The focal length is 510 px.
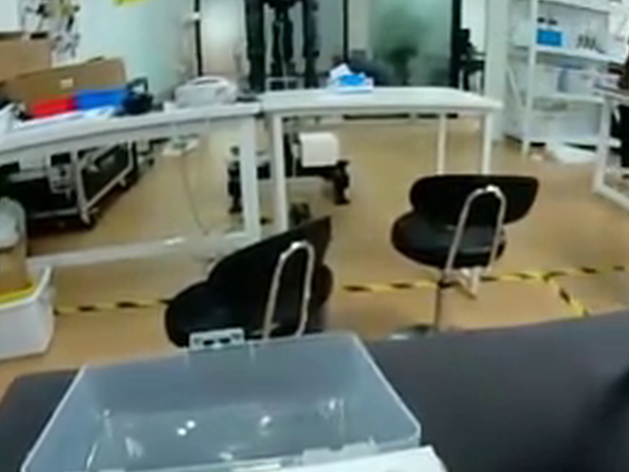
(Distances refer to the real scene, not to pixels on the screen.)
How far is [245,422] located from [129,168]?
3.573 meters

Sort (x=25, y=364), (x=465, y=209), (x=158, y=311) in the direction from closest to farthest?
1. (x=465, y=209)
2. (x=25, y=364)
3. (x=158, y=311)

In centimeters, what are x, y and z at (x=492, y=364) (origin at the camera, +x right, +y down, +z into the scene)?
(10.3, 7.3, 27.9)

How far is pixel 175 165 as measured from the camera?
4.025 meters

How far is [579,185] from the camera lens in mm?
3344

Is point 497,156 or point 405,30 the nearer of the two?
point 497,156

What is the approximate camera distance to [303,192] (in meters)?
3.176

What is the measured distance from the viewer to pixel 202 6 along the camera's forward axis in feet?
16.999

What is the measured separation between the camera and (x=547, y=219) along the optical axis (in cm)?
269.8

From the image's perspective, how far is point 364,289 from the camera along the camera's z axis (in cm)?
201.0

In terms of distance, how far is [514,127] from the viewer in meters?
4.498

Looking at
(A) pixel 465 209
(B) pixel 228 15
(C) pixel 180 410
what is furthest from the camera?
(B) pixel 228 15

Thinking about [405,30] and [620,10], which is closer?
[620,10]

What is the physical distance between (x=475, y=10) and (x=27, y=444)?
235.56 inches

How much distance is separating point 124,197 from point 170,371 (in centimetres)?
335.8

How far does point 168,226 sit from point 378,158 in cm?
185.3

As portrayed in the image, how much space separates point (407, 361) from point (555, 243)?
2381mm

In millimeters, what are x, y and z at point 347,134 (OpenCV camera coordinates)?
(304, -979, 4874)

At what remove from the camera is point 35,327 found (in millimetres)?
1582

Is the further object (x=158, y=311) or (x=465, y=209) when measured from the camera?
(x=158, y=311)

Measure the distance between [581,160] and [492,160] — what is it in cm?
88.0

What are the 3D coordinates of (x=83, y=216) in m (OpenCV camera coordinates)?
(-1.315, -0.142, 2.732)

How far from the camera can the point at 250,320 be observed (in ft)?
3.332
